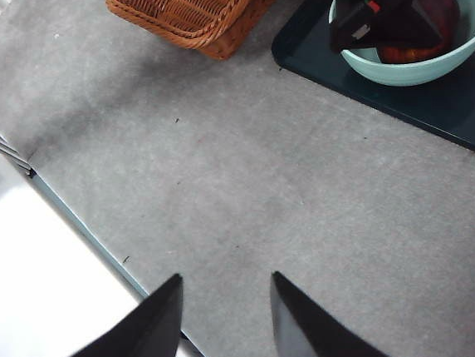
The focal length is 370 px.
The wicker basket at 210,25 closer than 50 cm to the fingertips? True or false? Answer: true
so is the dark tray at 446,106 left of the tool tip or what
True or false? Answer: false
Which side would I find the teal bowl at 364,61 on relative to my fingers, left or right? Answer: right
Vertically, in the tool's frame, how far is it from the tool tip's line to the dark tray at 446,106, in cm? Answer: up: 2.9
Is the dark tray at 446,106 still farther away than 10 cm along the line the tool tip is pointing? True or false? Answer: true
Along the tool's pointing axis, how far past the tip is the teal bowl at 364,61, in cm? Number only. Answer: 19.0
